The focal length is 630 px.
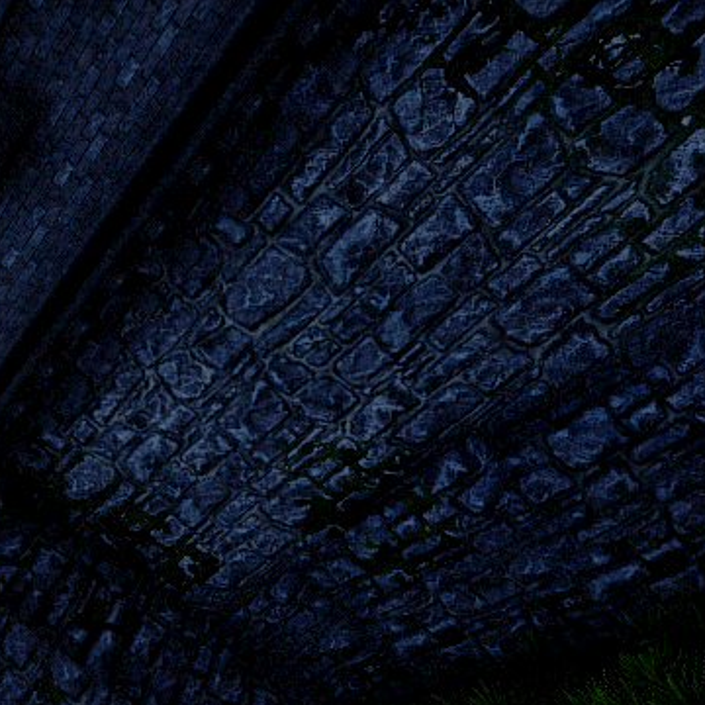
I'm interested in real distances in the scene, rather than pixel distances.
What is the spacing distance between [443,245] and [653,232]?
250 cm

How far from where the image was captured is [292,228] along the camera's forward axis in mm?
8529

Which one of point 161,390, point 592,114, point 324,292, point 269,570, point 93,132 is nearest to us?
point 93,132

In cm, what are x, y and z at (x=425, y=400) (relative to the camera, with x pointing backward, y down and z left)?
(-971, 76, -105)

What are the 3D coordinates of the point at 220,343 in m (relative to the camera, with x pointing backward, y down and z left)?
(-9.30, -0.11, 2.02)

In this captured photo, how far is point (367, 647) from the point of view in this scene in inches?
456

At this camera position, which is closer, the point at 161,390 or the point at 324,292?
the point at 324,292

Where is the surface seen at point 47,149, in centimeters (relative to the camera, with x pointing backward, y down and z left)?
(-756, -252, 381)

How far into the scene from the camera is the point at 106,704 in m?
8.74

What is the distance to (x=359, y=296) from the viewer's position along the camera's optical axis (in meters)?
8.96

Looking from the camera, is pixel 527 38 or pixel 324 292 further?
pixel 324 292

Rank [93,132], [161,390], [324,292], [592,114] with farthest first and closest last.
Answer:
[161,390]
[324,292]
[592,114]
[93,132]

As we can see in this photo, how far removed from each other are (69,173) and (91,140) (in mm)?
528

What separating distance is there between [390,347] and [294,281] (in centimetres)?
170

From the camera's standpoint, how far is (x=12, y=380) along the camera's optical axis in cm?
922

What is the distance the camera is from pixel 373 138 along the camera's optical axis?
805cm

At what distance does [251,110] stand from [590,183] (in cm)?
417

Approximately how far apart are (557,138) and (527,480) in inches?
183

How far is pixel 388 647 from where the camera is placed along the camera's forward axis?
38.0 ft

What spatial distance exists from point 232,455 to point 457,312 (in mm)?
4265

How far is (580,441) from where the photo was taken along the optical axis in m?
9.29

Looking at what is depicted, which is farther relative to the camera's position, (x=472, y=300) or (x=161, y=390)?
(x=161, y=390)

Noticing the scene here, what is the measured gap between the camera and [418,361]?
9.41 meters
